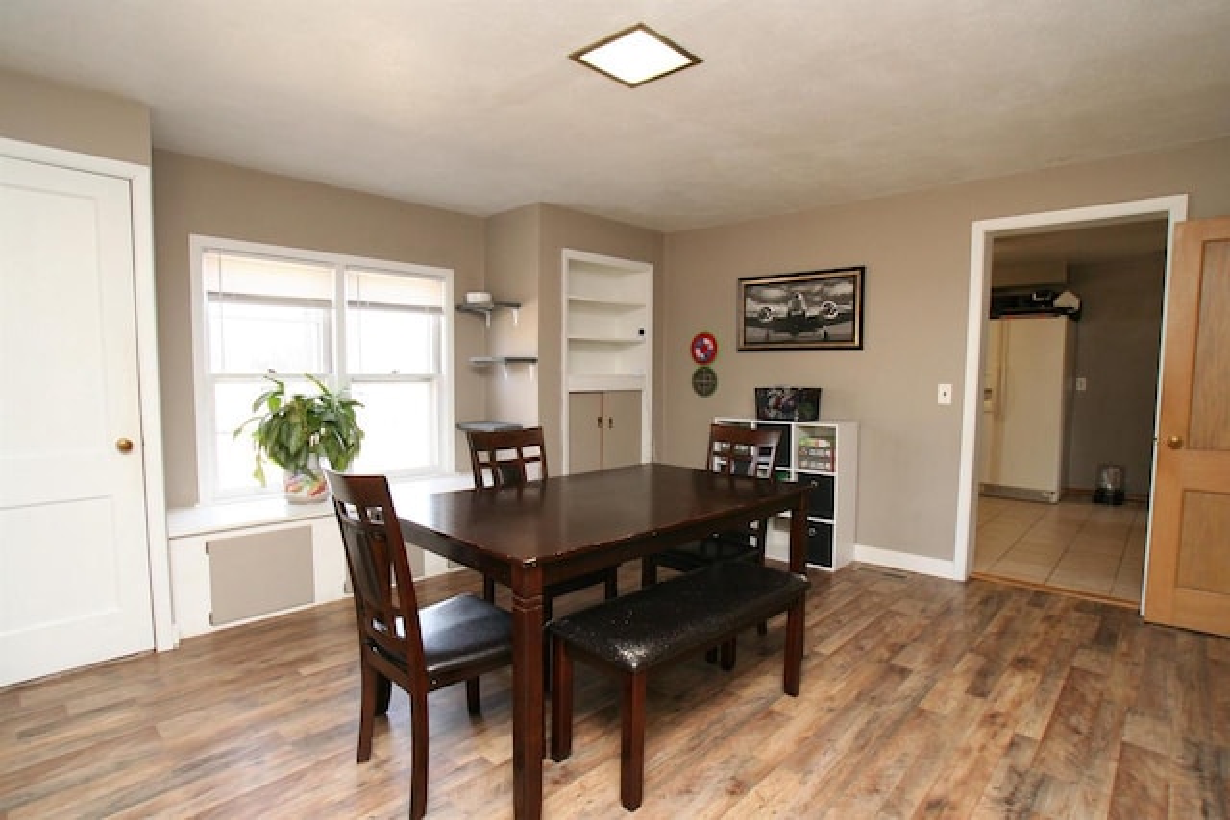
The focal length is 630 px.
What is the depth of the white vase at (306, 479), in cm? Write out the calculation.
Opposite edges: (309, 455), (309, 503)
Physical size ≈ 26.0 cm
Size in the image = 503 - 455 = 48 px
Distance = focal length · physical size / size in the image = 630 · 26.0 / 48 = 341.2 cm
